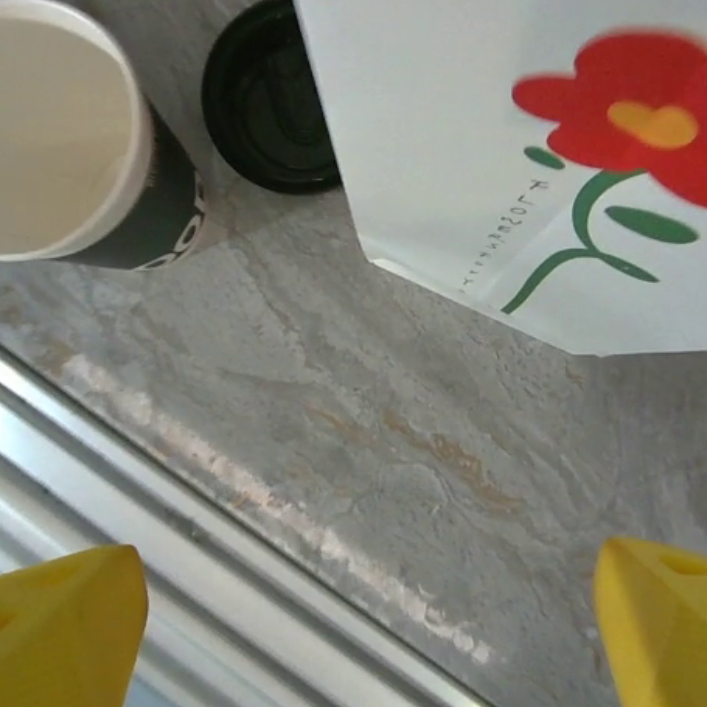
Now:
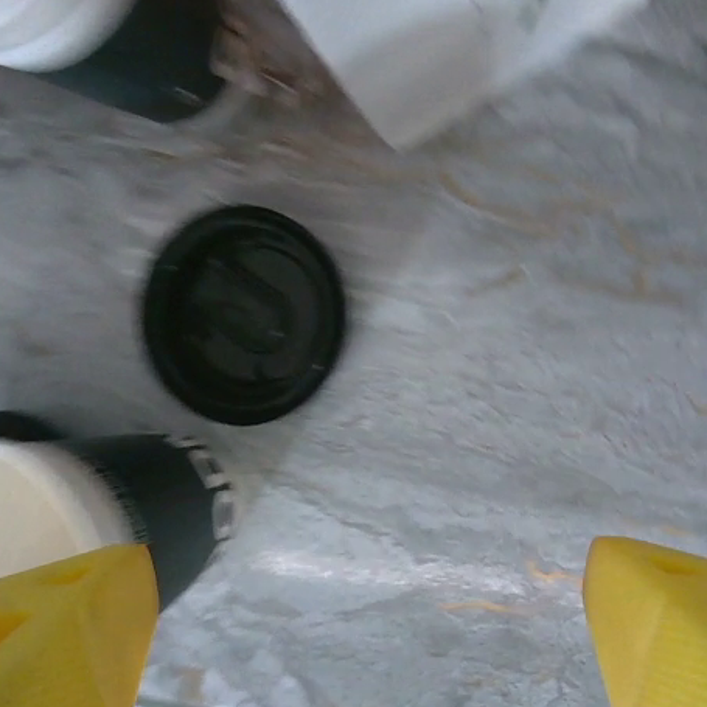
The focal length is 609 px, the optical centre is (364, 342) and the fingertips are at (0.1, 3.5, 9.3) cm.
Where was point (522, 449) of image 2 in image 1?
[435, 329]
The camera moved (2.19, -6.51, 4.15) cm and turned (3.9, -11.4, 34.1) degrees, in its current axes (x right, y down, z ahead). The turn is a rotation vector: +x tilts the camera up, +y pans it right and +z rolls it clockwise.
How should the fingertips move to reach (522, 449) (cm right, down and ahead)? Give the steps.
In image 1: (435, 329)
Lens distortion: small
With the camera's turn undone = (435, 329) rotated by (-3.9, 11.4, -34.1) degrees = (547, 293)
Parallax in y = 293 - 449 = -156 px
Pixels from centre = 293 - 342 = -49 px
Depth = (focal length * move down - pixels from centre * move ahead) / parallax = (609 * (-6.51) - (-49) * 4.15) / (-156) = (-3964.59 - (-203.35)) / (-156) = -3761.24 / (-156) = 24.1 cm
Right of the camera = (x - centre x) * depth / focal length = (522 - 364) * 24.1 / 609 = 6.3 cm
Down from the camera = (y - centre y) * depth / focal length = (449 - 342) * 24.1 / 609 = 4.2 cm
From the fingertips = (right, down, depth) - fingertips = (6.3, 4.2, 24.1) - (0.1, 3.5, 9.3) = (6.2, 0.7, 14.8) cm
Would the fingertips close on that exact spot? no
